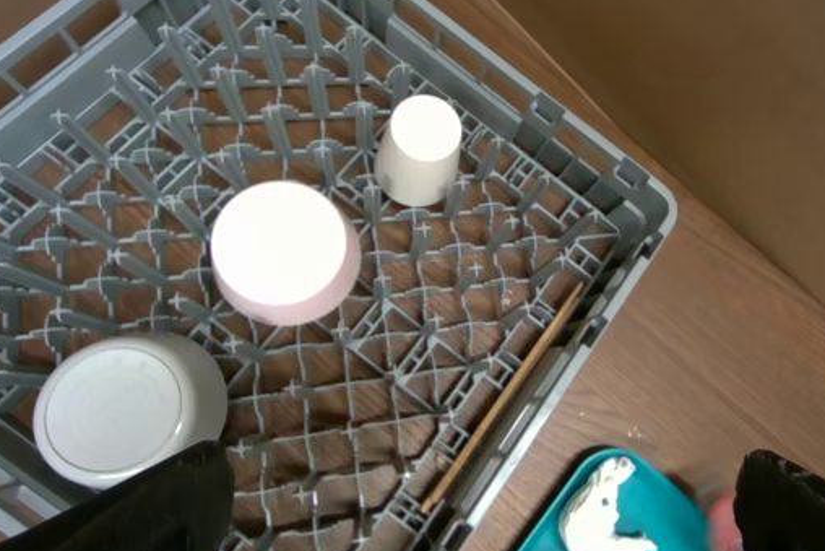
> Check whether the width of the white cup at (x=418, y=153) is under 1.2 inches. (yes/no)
No
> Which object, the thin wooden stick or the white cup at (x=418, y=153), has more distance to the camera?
The thin wooden stick
